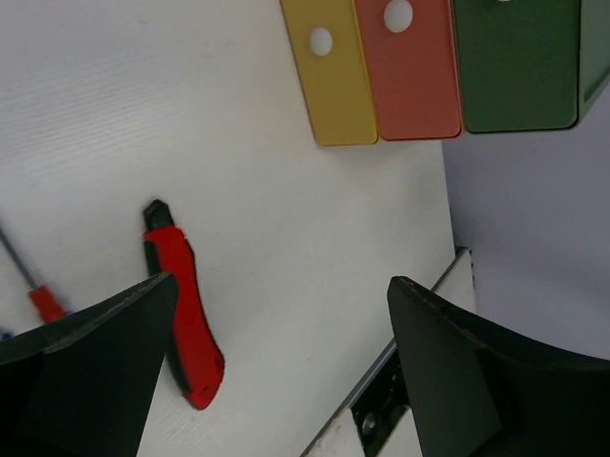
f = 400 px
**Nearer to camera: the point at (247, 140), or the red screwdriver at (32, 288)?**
The red screwdriver at (32, 288).

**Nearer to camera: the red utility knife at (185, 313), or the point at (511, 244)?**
The red utility knife at (185, 313).

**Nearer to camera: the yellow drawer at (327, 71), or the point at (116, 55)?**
The point at (116, 55).

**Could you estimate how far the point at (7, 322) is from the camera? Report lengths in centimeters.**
21.2 centimeters.

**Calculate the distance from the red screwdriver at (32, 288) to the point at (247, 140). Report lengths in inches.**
7.3 inches.

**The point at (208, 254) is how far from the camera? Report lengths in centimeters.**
30.8 centimeters.

